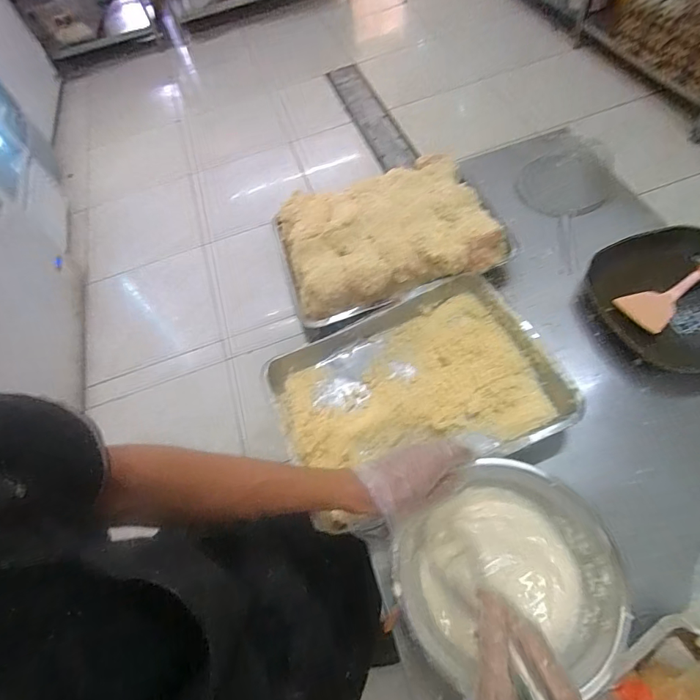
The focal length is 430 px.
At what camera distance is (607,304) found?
681mm

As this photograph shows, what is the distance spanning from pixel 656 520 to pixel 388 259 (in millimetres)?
497

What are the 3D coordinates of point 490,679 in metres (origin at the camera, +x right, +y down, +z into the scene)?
(0.114, 0.269, 0.348)

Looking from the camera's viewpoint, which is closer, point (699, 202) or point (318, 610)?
point (318, 610)

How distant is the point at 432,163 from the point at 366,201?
0.513ft

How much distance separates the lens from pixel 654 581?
0.494m

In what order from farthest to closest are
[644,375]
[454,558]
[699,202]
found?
[699,202] → [644,375] → [454,558]

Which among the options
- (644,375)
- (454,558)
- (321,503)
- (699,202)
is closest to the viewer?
(321,503)

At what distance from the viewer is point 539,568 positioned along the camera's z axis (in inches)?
19.66

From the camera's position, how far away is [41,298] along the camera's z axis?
6.581ft

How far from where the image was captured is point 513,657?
35.1cm

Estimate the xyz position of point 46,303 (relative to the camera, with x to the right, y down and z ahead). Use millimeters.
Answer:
(-1428, -218, 2001)

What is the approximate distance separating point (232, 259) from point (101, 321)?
2.332 ft

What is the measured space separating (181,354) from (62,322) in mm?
598

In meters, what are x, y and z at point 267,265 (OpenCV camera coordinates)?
(-0.446, -0.454, 2.284)

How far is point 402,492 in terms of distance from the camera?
1.514ft

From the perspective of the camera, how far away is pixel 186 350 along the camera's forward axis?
75.64 inches

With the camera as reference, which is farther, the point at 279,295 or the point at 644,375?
the point at 279,295

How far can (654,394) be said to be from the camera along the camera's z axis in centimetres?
60.2

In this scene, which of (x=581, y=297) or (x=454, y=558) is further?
(x=581, y=297)

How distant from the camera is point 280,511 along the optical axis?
17.04 inches

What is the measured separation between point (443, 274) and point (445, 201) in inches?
5.24

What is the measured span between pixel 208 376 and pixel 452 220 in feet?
4.688
